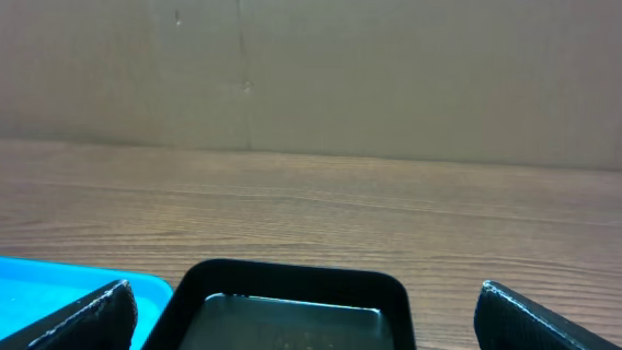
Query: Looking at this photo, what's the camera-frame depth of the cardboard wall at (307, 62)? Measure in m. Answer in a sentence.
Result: The depth of the cardboard wall at (307, 62) is 0.560 m.
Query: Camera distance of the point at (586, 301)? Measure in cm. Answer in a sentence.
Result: The camera is separated from the point at (586, 301) by 33.4 cm.
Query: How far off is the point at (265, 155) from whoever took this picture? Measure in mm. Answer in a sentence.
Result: The estimated depth of the point at (265, 155) from the camera is 627 mm.
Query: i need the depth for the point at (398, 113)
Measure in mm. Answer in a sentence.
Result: The range from the camera to the point at (398, 113) is 583 mm.
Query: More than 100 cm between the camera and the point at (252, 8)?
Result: No.
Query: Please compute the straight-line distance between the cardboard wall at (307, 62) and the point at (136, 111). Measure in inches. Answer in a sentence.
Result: The cardboard wall at (307, 62) and the point at (136, 111) sit about 12.7 in from each other.
